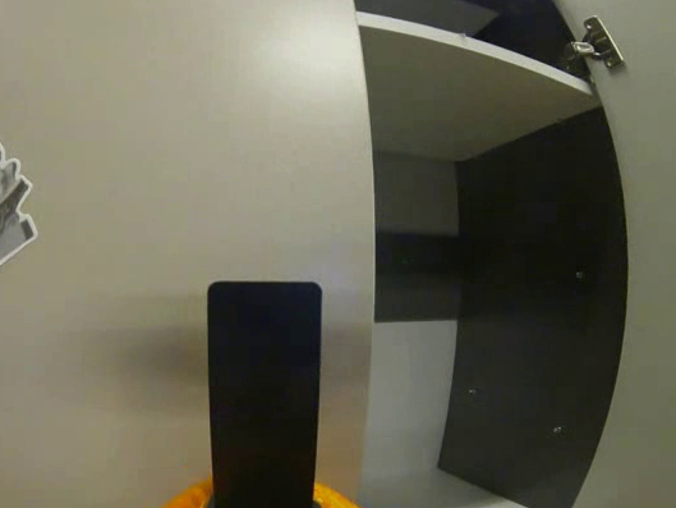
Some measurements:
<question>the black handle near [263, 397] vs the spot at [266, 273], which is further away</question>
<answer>the spot at [266, 273]</answer>
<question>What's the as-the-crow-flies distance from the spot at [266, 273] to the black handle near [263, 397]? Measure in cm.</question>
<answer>around 7.0 cm</answer>
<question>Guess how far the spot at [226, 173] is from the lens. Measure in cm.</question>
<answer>around 16.3 cm</answer>
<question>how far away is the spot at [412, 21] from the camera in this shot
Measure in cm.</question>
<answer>around 41.5 cm</answer>
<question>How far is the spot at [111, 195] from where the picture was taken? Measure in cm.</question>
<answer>around 14.7 cm</answer>
